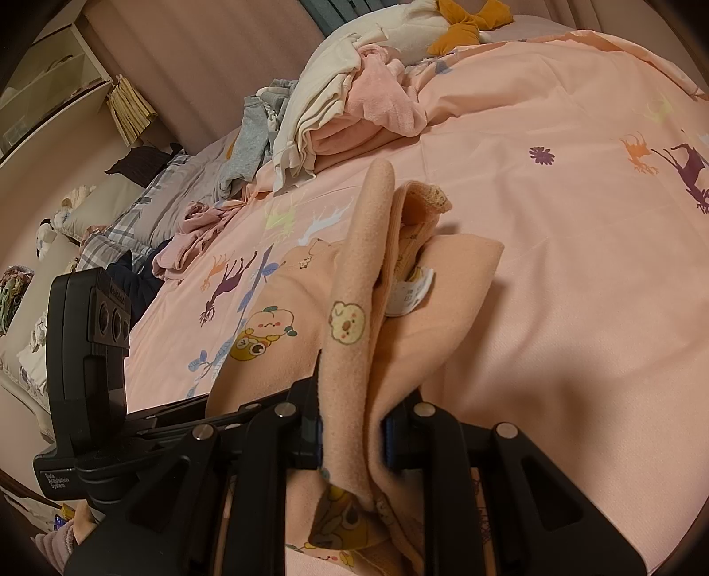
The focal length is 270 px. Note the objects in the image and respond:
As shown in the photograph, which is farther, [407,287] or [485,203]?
[485,203]

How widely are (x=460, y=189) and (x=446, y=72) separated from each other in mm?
269

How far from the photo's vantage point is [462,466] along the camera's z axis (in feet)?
0.179

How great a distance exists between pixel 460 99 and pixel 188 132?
1.515 metres

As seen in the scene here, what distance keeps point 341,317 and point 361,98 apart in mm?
317

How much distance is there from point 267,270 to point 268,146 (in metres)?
0.342

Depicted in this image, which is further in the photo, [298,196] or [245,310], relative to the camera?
[298,196]

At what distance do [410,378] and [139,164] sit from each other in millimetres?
1596

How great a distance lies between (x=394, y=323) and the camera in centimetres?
10.9

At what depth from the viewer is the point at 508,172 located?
20.3 centimetres

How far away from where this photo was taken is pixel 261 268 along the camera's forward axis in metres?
0.326

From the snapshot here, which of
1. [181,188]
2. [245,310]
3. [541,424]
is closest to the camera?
[541,424]

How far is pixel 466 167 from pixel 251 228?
1.110 ft

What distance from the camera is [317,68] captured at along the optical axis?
0.317 metres

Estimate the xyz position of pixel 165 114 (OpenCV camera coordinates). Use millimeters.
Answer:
(-1091, -1008, 1014)

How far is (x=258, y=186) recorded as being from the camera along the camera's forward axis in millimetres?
488

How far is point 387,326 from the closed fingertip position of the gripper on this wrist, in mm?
33

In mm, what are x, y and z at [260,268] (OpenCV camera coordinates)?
(-121, -28, 330)

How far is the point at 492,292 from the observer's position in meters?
0.156

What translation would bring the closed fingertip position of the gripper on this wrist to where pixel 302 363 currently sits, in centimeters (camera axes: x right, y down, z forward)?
(-3.4, 0.7, 2.9)

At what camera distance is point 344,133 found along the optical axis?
1.171 ft

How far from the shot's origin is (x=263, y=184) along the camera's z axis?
47.8 cm

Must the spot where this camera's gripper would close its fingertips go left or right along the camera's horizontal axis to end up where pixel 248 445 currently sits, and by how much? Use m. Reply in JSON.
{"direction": "left", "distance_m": 0.031}

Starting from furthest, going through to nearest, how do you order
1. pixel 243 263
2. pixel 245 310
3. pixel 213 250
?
pixel 213 250 > pixel 243 263 > pixel 245 310

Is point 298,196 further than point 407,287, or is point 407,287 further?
point 298,196

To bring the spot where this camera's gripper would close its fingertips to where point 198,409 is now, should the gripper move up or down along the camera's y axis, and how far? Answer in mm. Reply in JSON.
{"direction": "down", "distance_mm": 42}

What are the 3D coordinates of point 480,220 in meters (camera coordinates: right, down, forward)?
(0.098, -0.055, 0.194)
